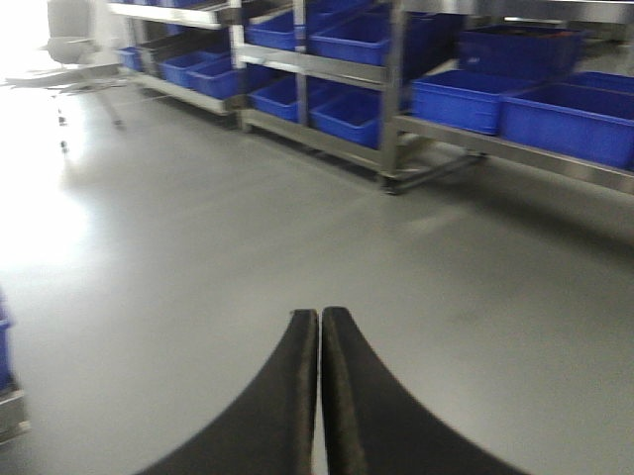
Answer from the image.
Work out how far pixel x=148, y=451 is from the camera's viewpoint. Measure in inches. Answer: Seen from the camera, pixel x=148, y=451 lies at a depth of 46.5 inches.
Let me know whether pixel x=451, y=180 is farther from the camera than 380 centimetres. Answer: Nope
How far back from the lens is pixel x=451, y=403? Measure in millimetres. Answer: The estimated depth of pixel x=451, y=403 from the camera is 1284 millimetres.
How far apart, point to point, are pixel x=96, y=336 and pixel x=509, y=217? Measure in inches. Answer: The 3D distance between pixel x=96, y=336 and pixel x=509, y=217 comes to 67.9 inches.
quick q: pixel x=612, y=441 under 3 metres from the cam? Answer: Yep
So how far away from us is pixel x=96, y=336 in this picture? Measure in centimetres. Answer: Pixel x=96, y=336 has a depth from the camera of 155.1 centimetres.
